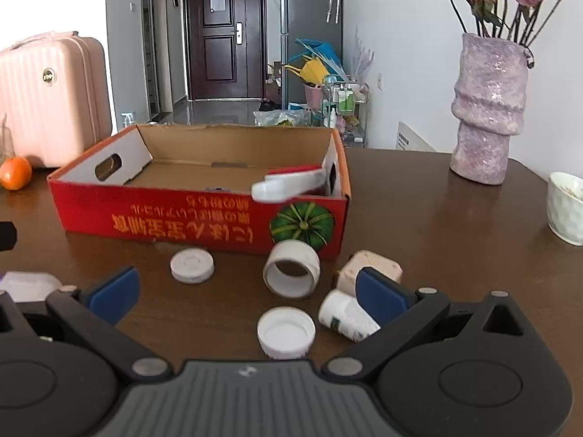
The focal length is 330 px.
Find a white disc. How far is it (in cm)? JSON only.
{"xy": [192, 265], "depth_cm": 30.2}
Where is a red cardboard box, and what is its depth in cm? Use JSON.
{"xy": [203, 220], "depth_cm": 31.7}
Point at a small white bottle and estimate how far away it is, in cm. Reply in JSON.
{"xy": [346, 320], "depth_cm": 21.9}
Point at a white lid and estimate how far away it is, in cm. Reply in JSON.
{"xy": [286, 330], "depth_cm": 22.2}
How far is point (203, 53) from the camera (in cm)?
449.0
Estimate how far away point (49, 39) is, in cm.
45.0
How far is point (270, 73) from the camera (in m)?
4.502
